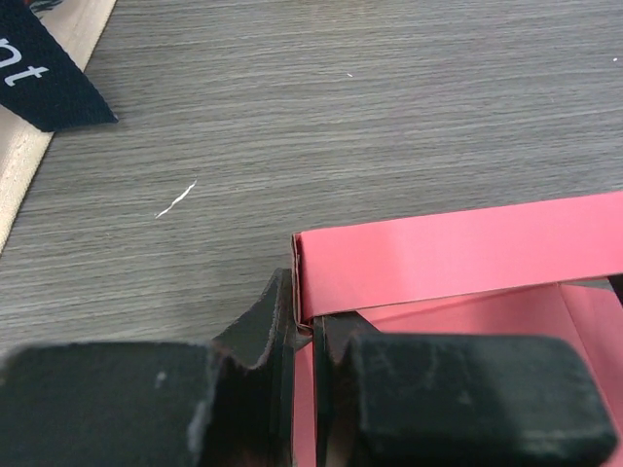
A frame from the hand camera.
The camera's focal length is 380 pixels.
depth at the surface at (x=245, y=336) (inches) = 3
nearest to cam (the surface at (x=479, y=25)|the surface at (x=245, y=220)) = surface at (x=245, y=220)
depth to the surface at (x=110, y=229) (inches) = 7
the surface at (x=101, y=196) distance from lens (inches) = 7
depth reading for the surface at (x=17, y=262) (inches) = 7
